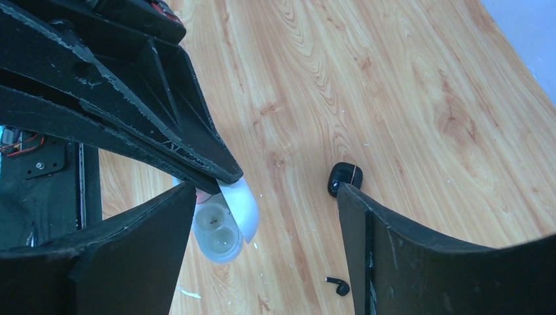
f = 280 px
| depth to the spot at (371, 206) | 4.1 in. |
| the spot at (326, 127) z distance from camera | 17.3 in. |
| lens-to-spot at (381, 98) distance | 17.8 in. |
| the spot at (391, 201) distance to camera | 15.6 in. |
